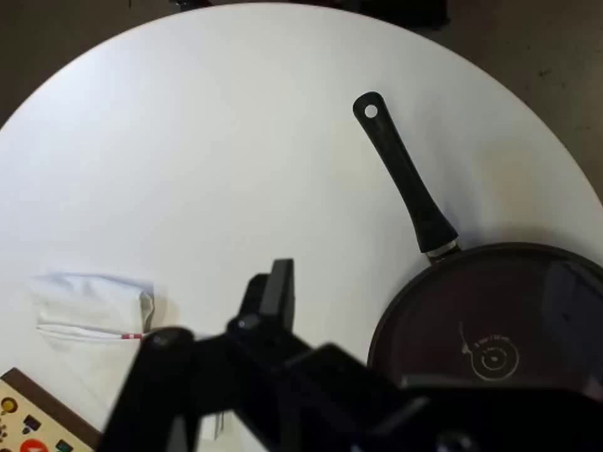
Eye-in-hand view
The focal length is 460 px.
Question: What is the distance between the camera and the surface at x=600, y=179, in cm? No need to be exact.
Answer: The depth is 112 centimeters.

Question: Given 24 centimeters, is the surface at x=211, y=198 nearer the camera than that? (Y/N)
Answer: N

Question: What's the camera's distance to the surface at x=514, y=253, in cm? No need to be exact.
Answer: The surface at x=514, y=253 sits about 48 centimeters away.

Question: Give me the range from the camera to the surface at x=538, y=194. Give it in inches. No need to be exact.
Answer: That's 19 inches.

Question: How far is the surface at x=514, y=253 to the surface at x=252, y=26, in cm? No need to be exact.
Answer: 38 centimeters or so.

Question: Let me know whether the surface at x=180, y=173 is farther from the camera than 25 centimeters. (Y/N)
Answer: Y

